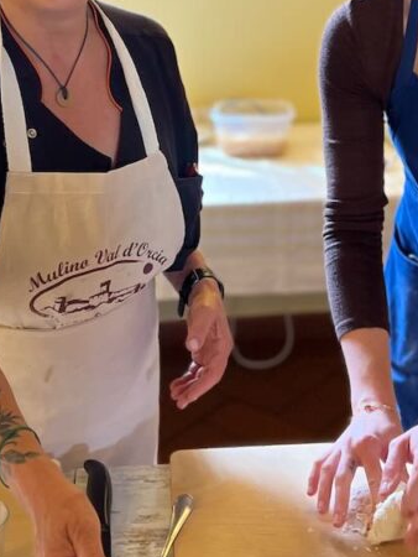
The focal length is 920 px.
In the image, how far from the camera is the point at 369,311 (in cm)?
123

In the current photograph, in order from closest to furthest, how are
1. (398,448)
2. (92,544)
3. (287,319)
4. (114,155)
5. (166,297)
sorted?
(92,544)
(398,448)
(114,155)
(166,297)
(287,319)

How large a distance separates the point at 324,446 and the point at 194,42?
1981 millimetres

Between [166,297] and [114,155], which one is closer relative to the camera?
[114,155]

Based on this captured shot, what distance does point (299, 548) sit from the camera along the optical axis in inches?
37.8

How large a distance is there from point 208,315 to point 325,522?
342 mm

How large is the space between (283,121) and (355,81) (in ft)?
4.60

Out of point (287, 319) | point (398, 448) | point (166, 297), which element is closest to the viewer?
point (398, 448)

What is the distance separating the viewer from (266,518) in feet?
3.30

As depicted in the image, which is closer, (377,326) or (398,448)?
(398,448)

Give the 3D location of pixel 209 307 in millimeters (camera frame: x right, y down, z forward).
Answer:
(1, 37, 1250)

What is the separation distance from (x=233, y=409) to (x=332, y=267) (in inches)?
63.3

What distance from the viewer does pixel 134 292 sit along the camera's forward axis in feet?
4.19

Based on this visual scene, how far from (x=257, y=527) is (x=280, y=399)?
1.89 meters

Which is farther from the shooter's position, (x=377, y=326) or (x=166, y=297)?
(x=166, y=297)

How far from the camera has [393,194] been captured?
7.86 feet

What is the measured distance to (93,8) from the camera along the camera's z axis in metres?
1.22

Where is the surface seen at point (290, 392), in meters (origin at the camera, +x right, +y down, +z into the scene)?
(0.25, 0.35, 2.90)

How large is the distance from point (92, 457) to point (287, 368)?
180cm

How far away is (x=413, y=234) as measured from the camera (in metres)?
1.42

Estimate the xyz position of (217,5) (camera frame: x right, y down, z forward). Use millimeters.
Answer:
(26, -863, 2834)

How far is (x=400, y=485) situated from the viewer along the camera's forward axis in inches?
38.9

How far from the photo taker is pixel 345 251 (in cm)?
125
